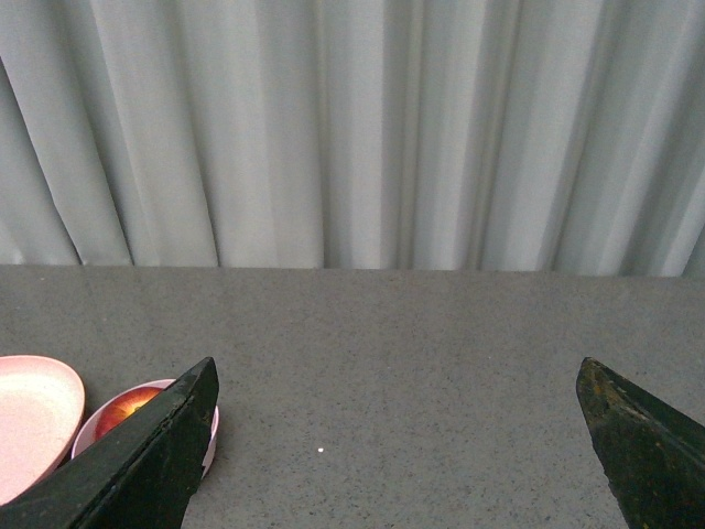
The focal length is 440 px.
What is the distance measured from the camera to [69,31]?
0.561 meters

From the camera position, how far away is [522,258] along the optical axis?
28.67 inches

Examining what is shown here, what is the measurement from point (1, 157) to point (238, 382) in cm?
49.0

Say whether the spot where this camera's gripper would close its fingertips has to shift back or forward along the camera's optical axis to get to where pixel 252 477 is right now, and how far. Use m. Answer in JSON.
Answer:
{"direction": "forward", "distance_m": 0.296}

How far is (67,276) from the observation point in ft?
2.308

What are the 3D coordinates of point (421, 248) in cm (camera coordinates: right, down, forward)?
(11.5, -3.6, 74.2)

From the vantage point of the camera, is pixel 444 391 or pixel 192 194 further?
pixel 192 194

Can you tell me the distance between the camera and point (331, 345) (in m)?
0.552

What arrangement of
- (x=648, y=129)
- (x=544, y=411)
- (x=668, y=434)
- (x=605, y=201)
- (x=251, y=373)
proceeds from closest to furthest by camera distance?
(x=668, y=434) → (x=544, y=411) → (x=251, y=373) → (x=648, y=129) → (x=605, y=201)

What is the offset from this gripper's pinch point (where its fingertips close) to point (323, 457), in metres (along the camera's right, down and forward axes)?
(-0.036, 0.155, 0.313)

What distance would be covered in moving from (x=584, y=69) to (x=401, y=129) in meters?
0.246

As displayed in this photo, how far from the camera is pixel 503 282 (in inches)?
26.83

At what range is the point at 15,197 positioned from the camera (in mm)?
661

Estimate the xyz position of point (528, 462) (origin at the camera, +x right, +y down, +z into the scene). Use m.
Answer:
(0.164, 0.181, 0.409)

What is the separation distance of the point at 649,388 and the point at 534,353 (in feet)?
0.408

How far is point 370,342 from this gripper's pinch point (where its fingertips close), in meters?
0.463

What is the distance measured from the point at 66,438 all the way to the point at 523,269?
2.192 feet

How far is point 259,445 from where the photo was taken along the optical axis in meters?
0.426

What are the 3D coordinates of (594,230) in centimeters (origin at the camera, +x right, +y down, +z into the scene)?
(38.9, -6.3, 70.2)

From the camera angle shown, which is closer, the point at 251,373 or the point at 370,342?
the point at 251,373

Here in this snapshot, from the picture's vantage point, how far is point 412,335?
569 mm

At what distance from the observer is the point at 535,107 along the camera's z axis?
2.011 feet

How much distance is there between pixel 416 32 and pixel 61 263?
0.668 meters

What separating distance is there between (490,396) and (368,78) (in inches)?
16.65

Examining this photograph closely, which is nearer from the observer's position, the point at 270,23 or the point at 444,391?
the point at 444,391

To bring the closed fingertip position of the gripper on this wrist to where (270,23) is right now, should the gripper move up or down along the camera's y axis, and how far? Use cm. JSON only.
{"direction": "up", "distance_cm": 32.4}

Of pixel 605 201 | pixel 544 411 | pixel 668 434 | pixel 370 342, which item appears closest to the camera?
pixel 668 434
